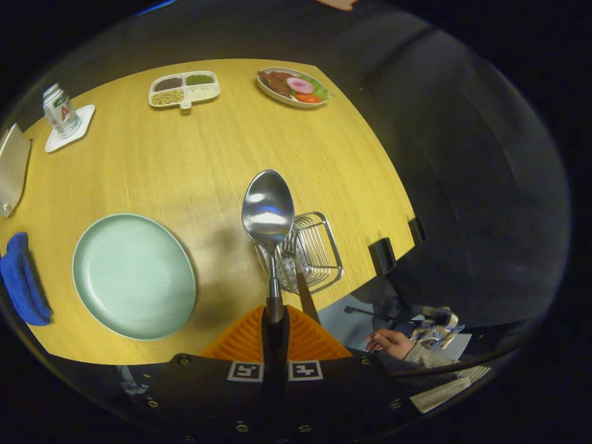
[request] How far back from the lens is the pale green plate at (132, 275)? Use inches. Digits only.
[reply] 8.0
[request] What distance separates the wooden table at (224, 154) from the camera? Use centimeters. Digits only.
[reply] 32.4
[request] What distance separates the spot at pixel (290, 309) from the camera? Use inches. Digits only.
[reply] 5.1
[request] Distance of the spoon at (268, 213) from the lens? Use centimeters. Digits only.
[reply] 14.6
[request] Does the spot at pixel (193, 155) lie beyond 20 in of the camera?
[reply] no
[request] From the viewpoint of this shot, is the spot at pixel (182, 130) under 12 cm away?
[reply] no
